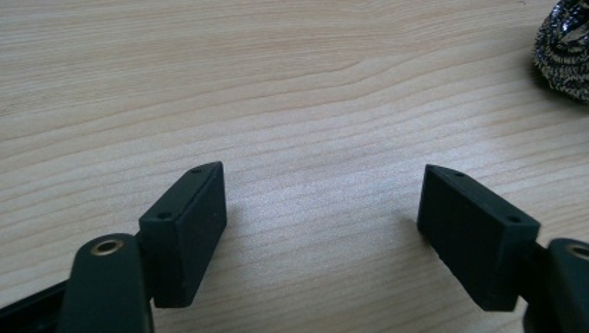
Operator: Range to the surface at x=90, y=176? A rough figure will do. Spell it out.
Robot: Twelve centimetres
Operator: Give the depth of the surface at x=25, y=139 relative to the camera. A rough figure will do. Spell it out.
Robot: Twelve centimetres
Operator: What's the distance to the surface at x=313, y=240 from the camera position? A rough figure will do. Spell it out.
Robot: Eleven centimetres
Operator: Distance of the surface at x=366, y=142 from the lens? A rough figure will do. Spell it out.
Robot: Thirteen centimetres
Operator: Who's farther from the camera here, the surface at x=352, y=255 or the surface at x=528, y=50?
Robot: The surface at x=528, y=50
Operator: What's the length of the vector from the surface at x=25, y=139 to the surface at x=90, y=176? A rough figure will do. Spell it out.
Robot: Four centimetres
